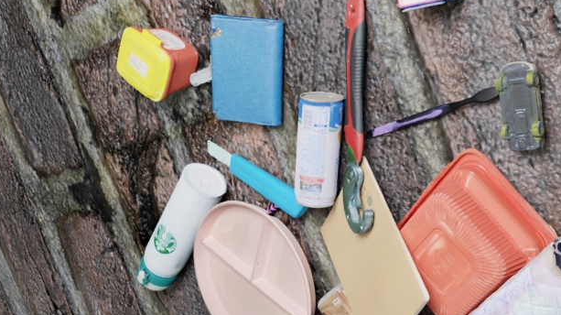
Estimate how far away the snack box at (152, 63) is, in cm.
113.7
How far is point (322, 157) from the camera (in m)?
1.004
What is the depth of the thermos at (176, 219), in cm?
123.8
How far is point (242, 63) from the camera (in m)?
1.054
